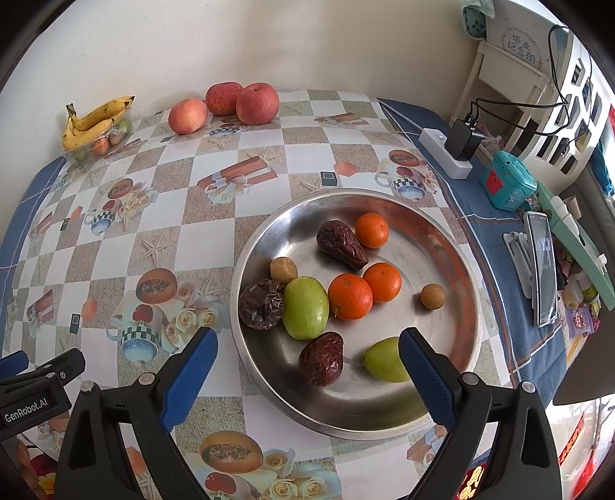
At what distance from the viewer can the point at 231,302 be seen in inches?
6.68

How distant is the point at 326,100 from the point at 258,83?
154mm

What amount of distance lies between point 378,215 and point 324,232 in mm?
59

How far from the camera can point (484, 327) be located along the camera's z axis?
0.199m

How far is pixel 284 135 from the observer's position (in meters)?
0.315

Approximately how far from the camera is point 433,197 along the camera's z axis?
0.281 m

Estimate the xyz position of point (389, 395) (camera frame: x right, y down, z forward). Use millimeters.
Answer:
(70, 110, 168)

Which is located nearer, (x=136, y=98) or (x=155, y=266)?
(x=155, y=266)

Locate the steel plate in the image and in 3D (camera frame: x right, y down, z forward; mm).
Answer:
(454,254), at (152, -10, 209)

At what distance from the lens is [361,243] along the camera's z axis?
9.01 inches

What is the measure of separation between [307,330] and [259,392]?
66 millimetres

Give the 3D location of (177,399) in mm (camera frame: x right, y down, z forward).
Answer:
(-45, 47, 63)

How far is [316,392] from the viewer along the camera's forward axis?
0.542ft

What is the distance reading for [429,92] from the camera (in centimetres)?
41.8

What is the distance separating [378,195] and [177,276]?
0.222 m

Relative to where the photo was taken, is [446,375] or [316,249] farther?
[316,249]

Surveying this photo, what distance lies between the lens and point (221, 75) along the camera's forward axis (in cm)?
35.7

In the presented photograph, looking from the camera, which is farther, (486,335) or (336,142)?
(336,142)
